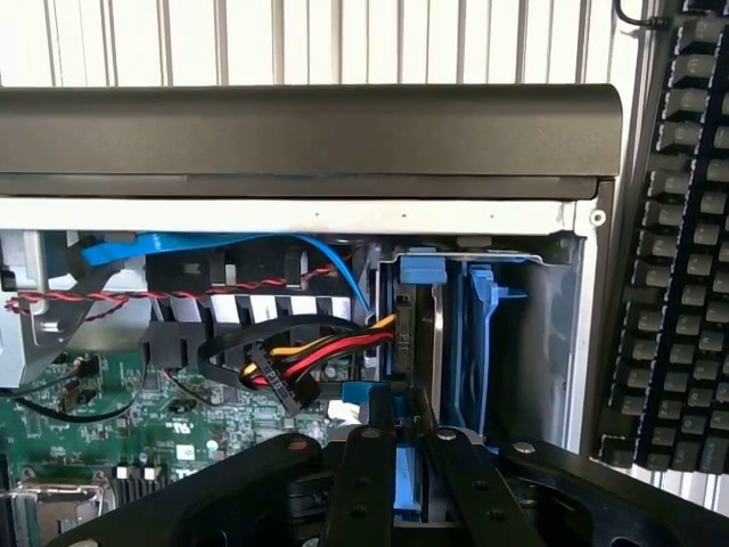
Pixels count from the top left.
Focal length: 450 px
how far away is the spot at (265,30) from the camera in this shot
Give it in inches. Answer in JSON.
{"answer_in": 12.0}
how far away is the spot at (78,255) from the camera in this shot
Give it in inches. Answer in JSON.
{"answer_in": 7.1}
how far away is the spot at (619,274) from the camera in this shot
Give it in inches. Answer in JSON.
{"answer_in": 11.9}
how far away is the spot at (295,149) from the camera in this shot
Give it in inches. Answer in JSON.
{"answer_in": 5.6}
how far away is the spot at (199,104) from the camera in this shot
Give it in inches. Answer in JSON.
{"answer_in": 5.7}
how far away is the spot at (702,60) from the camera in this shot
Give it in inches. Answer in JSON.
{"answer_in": 10.1}
